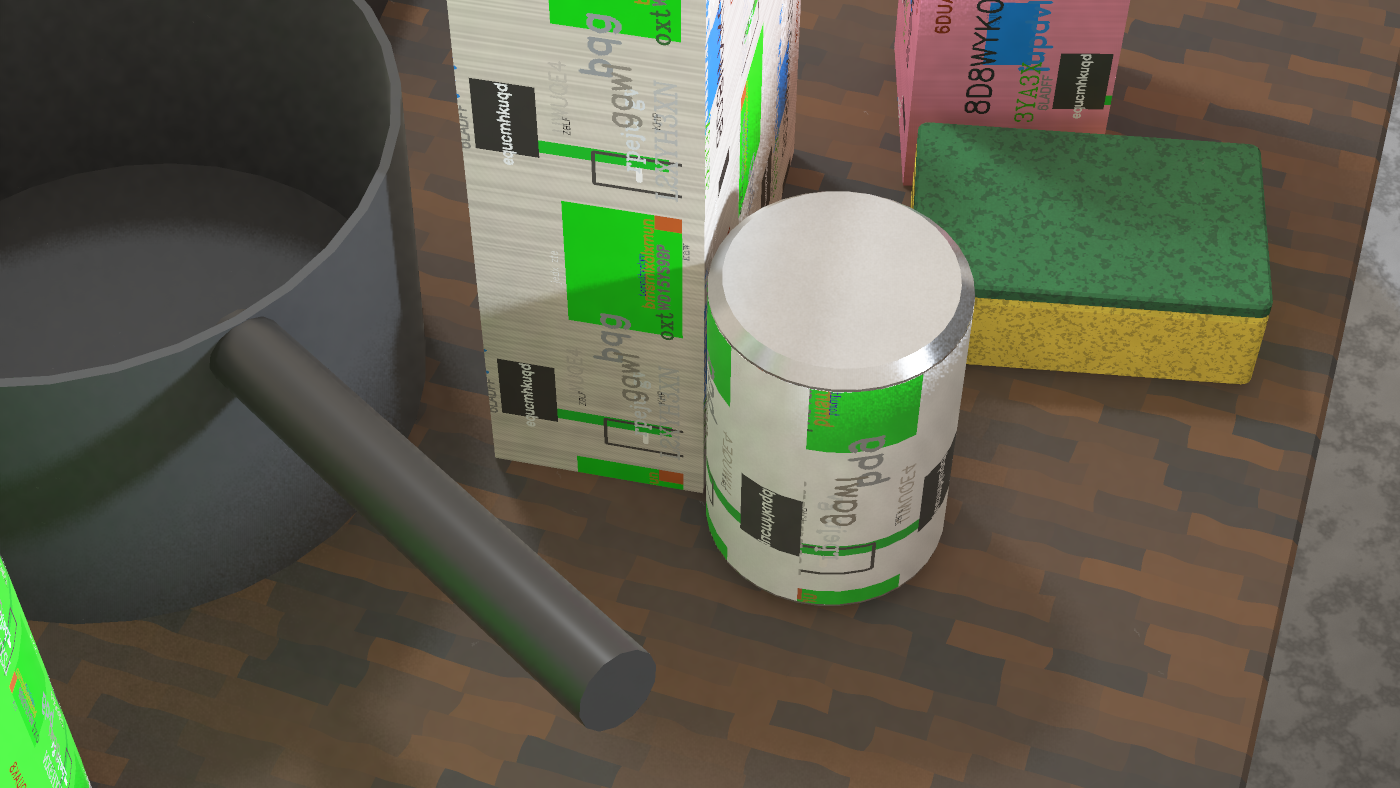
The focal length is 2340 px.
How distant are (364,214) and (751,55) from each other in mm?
121

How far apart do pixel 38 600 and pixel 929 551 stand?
0.874ft

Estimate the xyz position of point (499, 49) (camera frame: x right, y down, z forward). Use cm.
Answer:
(-5.2, -8.9, 60.5)

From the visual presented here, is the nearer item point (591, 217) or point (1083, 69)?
point (591, 217)

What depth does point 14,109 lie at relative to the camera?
78.7cm

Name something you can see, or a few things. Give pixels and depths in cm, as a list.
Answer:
- sponge (1104, 248): 74.7 cm

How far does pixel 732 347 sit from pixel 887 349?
0.138 feet

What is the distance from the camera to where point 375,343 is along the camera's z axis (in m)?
0.692

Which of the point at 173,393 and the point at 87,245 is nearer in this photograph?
the point at 173,393

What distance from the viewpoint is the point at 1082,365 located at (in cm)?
76.1

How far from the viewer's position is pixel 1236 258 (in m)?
0.745

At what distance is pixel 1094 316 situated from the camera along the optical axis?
74.2 centimetres

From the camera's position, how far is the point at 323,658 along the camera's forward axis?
695 mm

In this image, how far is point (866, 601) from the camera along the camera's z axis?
709mm

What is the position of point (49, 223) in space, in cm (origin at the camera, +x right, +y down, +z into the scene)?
(-22.3, -5.8, 80.2)

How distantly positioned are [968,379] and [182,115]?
0.283m

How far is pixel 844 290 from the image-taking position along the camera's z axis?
64.1 centimetres

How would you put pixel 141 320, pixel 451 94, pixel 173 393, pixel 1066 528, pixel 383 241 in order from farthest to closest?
pixel 451 94 > pixel 141 320 > pixel 1066 528 > pixel 383 241 > pixel 173 393
